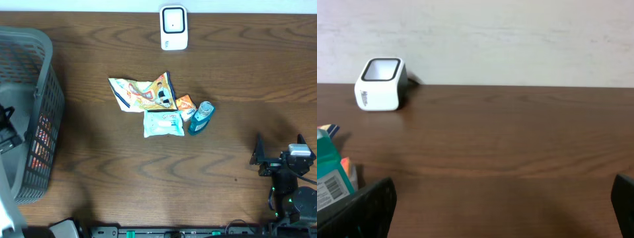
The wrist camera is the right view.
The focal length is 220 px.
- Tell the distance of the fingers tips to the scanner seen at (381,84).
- 427 millimeters.
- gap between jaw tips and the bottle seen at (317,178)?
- 194 millimeters.
